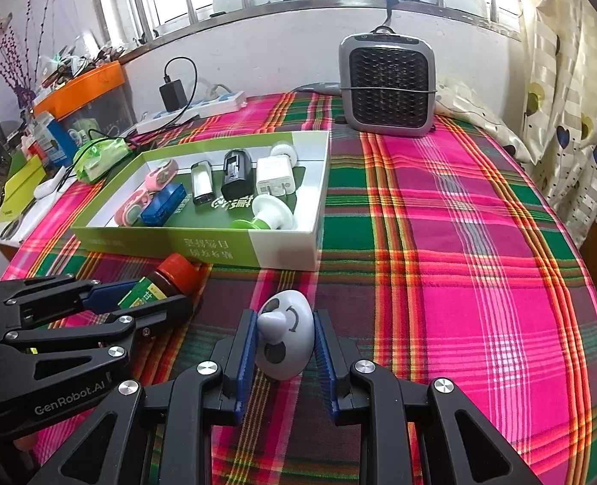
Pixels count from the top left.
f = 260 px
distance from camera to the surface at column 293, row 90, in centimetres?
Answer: 51.5 centimetres
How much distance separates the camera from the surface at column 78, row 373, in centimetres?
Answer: 5.8 centimetres
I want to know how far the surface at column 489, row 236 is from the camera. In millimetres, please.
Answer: 171 millimetres
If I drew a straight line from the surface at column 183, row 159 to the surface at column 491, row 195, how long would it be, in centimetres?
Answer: 34.1 centimetres
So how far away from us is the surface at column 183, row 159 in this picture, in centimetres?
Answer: 28.6 centimetres
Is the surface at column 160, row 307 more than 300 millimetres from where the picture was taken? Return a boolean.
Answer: false
